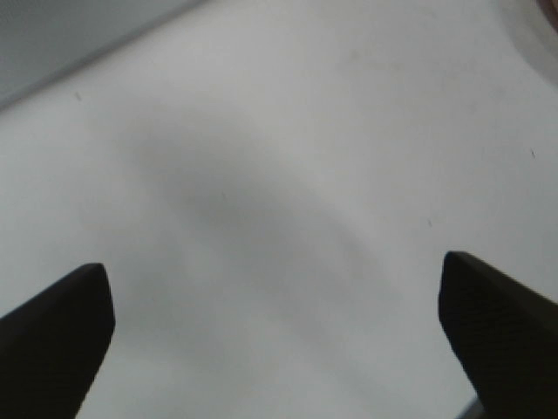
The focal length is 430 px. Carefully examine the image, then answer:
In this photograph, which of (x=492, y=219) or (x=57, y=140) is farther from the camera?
(x=492, y=219)

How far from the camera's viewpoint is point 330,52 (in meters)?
0.318

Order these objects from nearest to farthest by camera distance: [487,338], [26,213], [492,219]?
[487,338], [26,213], [492,219]

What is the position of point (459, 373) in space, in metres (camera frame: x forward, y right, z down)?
(0.105, 0.044, 0.044)

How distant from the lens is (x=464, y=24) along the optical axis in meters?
0.346

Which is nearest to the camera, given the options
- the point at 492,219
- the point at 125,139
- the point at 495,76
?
the point at 125,139

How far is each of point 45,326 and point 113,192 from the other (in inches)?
7.34

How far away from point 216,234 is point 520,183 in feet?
0.722

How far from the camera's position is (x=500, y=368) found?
0.088 m

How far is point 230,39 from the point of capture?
309 millimetres

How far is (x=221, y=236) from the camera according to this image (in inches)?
10.48

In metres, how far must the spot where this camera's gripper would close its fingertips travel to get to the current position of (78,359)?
0.051

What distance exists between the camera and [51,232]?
251mm

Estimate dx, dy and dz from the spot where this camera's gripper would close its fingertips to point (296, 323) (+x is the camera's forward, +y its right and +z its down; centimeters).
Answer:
(13.8, 1.1, 4.8)

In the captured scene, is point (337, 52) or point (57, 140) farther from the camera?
point (337, 52)

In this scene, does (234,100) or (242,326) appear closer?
(242,326)

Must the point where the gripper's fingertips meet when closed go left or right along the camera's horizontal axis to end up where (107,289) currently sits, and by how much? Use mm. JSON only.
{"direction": "left", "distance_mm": 42}

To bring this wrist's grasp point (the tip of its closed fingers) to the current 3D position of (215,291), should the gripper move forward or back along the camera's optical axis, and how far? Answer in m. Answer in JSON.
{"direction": "forward", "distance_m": 0.136}

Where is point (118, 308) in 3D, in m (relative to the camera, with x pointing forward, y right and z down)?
(0.115, -0.042, 0.031)

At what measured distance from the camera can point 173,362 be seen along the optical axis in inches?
9.55

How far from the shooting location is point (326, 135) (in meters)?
0.299

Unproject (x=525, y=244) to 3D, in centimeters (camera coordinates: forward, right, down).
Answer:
(29.9, 17.1, 3.7)

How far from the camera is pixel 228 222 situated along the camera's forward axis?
0.270 m

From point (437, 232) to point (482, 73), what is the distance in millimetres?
136

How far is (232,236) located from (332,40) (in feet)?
0.544

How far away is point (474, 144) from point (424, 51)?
0.265ft

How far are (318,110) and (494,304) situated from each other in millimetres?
227
